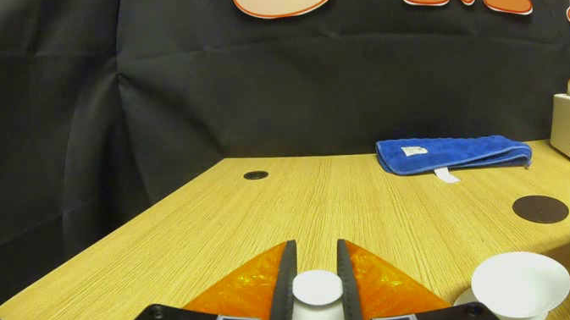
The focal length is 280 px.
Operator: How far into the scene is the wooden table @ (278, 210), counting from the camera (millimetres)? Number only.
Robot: 437
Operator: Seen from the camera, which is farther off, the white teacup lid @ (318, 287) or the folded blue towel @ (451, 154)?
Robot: folded blue towel
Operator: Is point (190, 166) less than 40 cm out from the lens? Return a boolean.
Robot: false
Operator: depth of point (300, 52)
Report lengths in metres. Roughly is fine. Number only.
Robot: 0.59
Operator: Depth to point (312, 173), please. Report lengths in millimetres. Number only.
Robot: 593
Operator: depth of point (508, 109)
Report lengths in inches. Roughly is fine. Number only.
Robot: 20
